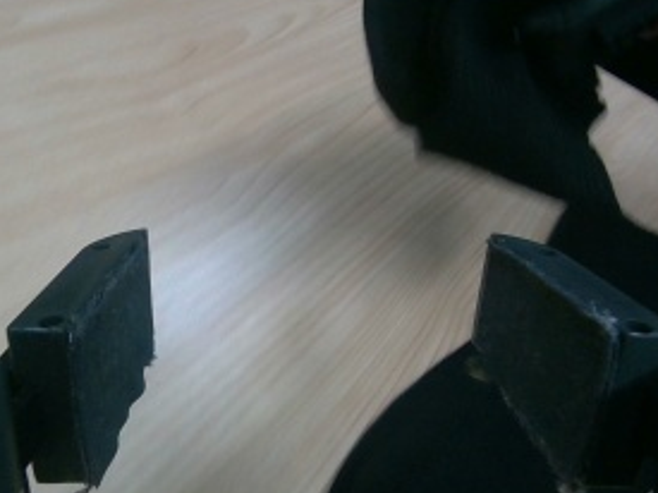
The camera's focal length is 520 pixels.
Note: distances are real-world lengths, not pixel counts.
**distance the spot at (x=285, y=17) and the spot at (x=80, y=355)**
About 341 millimeters.

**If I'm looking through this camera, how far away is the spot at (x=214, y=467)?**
About 155 millimeters.

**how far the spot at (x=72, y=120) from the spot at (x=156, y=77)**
About 58 millimeters.

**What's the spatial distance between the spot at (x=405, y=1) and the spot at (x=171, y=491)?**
About 160 millimeters.

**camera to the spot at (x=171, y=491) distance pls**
About 146 millimeters.

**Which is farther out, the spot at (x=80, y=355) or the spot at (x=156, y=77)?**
The spot at (x=156, y=77).

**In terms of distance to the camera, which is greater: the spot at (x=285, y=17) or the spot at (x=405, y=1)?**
The spot at (x=285, y=17).

